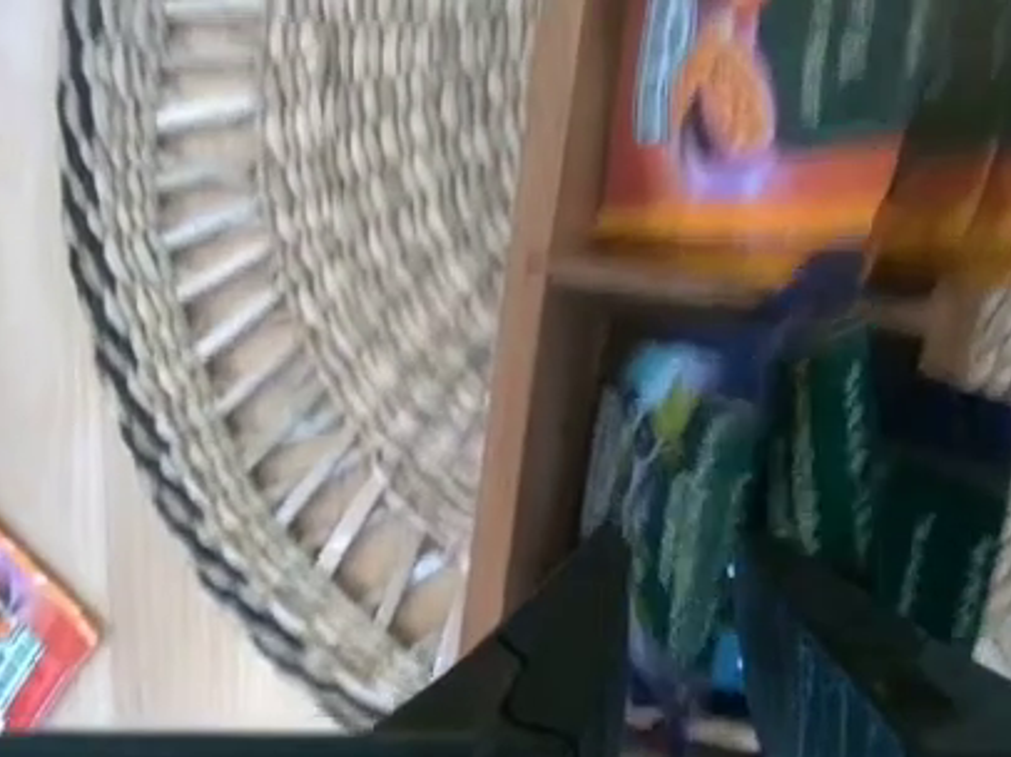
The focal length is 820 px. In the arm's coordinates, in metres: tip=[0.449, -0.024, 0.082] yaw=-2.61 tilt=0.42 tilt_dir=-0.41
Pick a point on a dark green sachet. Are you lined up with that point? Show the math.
Dark green sachet: pixel (700, 511)
Spot straight below the gripper: (690, 570)
Error right in the picture ≈ 0.001 m
Error up in the picture ≈ 0.009 m
Picture right, in the arm's axes = (cos(yaw), sin(yaw)) = (cos(-2.61), sin(-2.61)) = (-0.862, -0.507)
Picture up, in the arm's axes = (-sin(yaw), cos(yaw)) = (0.507, -0.862)
Move = error right × picture right + error up × picture up = 0.001 × (-0.862, -0.507) + 0.009 × (0.507, -0.862) = (0.004, -0.008) m
New position = tip + move = (0.449, -0.024) + (0.004, -0.008) = (0.453, -0.032) m
Length of the move = √(0.004² + (-0.008)²) = 0.009 m
Lined up (within 0.02 m)? 0.009 < 0.02, so yes
